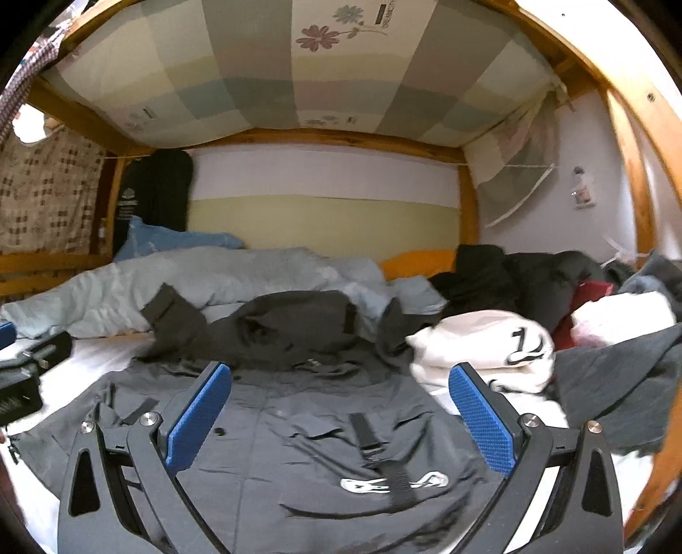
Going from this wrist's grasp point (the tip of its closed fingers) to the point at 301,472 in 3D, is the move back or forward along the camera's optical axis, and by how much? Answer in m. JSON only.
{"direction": "forward", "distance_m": 0.078}

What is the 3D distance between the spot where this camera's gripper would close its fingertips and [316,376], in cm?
37.7

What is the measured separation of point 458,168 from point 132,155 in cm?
191.0

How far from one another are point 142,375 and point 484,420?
527 millimetres

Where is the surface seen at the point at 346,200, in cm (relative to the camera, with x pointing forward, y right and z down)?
(126.7, 2.9, -43.2)

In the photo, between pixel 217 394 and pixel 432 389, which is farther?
pixel 432 389

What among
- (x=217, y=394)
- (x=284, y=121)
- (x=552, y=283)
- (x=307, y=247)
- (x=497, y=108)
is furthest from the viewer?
(x=307, y=247)

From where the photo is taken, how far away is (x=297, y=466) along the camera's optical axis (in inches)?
8.51

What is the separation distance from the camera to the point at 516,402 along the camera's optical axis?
324 millimetres

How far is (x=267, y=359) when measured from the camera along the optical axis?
0.570 meters

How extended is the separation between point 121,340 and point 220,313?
34.0cm

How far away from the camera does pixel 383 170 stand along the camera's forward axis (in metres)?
1.275

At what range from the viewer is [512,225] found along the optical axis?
99.1 cm

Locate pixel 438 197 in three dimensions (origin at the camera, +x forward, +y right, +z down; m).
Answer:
(1.324, 0.542, -0.499)

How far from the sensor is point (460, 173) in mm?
1300

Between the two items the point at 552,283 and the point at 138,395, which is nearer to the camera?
the point at 138,395

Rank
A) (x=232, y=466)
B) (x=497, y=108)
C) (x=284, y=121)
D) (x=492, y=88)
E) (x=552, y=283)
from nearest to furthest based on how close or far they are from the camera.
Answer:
(x=232, y=466)
(x=552, y=283)
(x=492, y=88)
(x=497, y=108)
(x=284, y=121)

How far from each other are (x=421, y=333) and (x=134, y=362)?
22.82 inches

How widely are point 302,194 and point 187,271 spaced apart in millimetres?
691

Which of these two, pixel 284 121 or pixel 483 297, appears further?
pixel 284 121

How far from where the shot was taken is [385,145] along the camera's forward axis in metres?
1.217

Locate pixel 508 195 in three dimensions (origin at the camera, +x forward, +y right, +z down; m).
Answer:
(0.914, 0.723, -0.394)

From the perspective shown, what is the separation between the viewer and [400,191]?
4.254 ft

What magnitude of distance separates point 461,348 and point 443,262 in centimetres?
78.3

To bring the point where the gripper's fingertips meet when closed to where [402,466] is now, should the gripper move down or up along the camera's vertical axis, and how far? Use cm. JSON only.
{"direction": "down", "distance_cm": 13.6}

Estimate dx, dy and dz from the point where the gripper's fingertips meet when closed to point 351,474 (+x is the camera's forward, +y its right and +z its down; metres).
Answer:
(0.091, 0.010, 0.156)

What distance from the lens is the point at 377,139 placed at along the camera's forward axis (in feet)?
3.949
